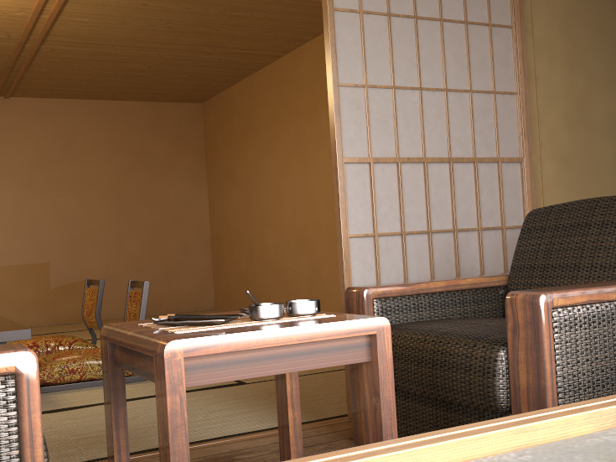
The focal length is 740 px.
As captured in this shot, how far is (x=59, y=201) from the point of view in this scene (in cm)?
810

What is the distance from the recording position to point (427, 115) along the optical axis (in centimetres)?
428

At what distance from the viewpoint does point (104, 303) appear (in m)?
8.27

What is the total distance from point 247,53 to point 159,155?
2.28 metres

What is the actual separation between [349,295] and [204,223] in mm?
6582

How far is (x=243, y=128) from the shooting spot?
796cm

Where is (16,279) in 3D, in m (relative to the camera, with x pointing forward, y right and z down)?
(7.82, -3.13, 0.52)

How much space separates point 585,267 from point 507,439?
59.4 inches

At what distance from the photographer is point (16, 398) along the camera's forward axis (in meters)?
1.19

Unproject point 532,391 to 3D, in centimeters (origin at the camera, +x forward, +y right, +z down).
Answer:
(179, 53, 38)

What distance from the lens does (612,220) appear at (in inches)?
93.7

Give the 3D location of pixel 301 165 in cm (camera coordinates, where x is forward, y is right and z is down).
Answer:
(687, -6, -60)

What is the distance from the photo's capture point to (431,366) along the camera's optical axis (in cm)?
206

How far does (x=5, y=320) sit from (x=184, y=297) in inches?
179

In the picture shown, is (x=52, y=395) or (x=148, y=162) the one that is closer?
(x=52, y=395)

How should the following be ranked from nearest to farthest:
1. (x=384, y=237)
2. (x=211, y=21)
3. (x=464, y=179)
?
(x=384, y=237), (x=464, y=179), (x=211, y=21)

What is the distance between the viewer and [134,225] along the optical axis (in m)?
8.49

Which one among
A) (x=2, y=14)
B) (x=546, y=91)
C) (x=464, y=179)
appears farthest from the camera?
(x=2, y=14)

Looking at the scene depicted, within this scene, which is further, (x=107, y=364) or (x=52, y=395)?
(x=52, y=395)

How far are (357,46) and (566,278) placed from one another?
1.99m

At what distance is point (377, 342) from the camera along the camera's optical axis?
1.68 metres

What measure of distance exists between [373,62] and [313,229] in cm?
289

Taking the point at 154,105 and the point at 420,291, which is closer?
the point at 420,291
